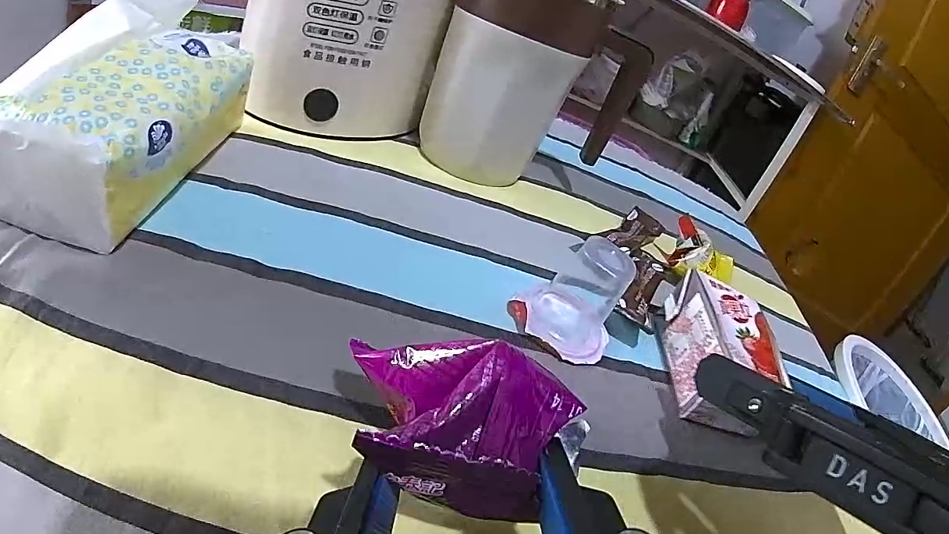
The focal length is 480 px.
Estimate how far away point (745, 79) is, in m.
1.091
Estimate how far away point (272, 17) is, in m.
0.216
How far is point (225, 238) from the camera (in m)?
0.178
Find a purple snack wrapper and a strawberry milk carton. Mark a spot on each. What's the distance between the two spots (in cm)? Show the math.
Purple snack wrapper: pixel (476, 411), depth: about 10.4 cm
Strawberry milk carton: pixel (709, 316), depth: about 19.9 cm
Offset across the image: about 11.1 cm
Depth offset = 19.9 - 10.4 = 9.5 cm
Total distance = sqrt(offset across the image^2 + depth offset^2) = sqrt(11.1^2 + 9.5^2) = 14.6 cm
